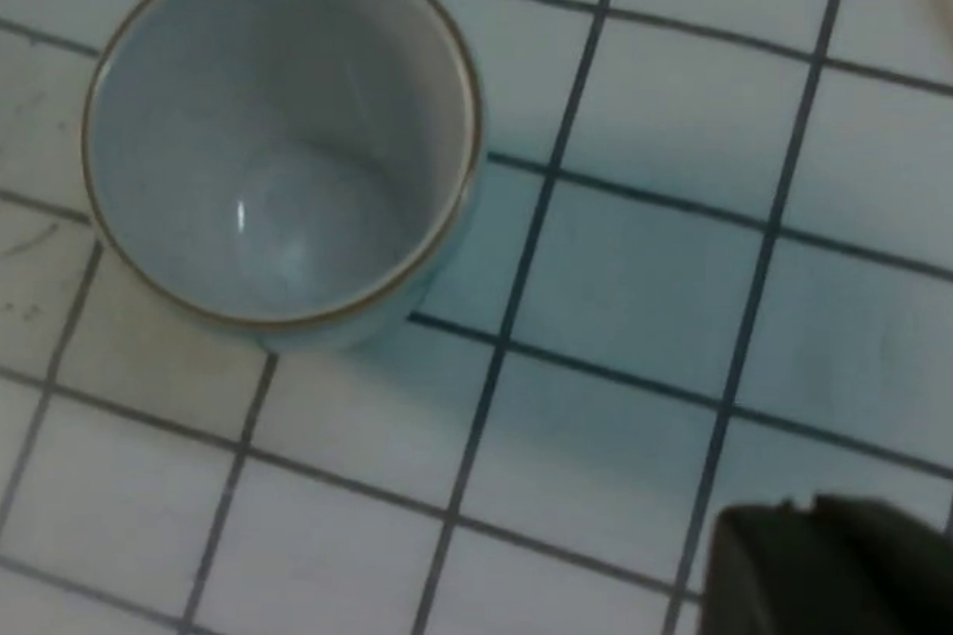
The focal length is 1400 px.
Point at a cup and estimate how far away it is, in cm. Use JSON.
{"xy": [284, 121], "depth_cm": 30.9}
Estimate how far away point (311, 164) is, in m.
0.321
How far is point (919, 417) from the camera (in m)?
0.290
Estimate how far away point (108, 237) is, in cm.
24.9
